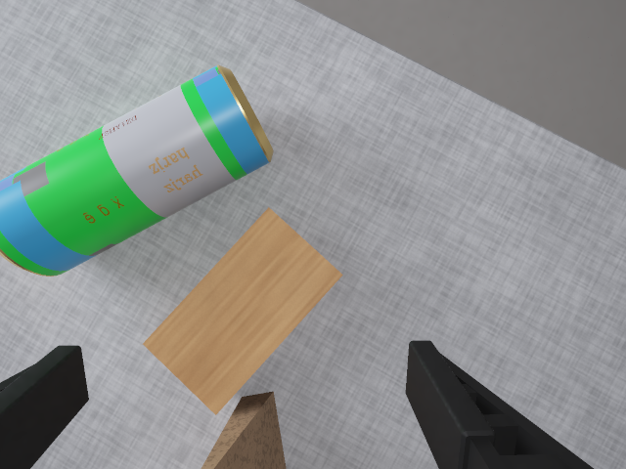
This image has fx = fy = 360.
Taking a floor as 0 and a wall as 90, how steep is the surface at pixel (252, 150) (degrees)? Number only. 61
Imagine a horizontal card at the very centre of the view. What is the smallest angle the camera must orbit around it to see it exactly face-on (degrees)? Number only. 4
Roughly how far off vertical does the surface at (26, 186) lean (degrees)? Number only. 74
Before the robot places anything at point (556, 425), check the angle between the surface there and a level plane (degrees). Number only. 0
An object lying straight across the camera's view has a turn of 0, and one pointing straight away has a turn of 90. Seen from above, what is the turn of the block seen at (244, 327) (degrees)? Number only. 48
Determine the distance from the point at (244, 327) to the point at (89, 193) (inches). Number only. 4
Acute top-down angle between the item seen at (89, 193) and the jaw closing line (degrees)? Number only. 28
